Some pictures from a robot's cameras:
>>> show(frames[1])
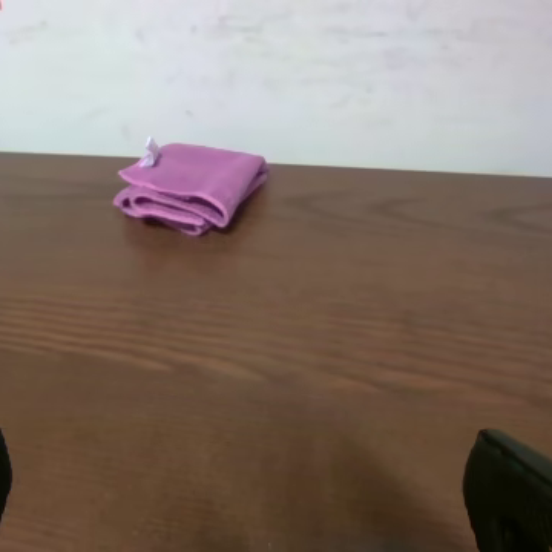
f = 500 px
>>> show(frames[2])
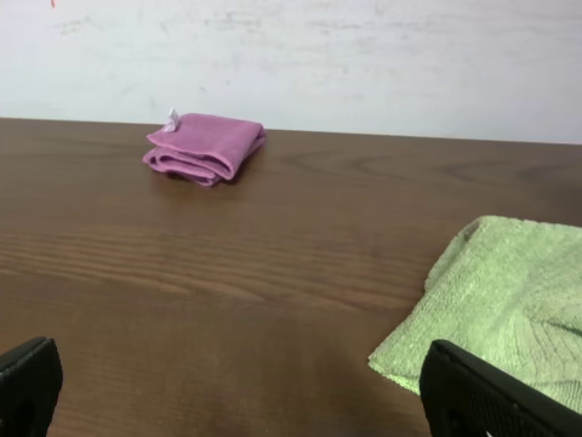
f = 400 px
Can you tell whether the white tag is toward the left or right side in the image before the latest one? left
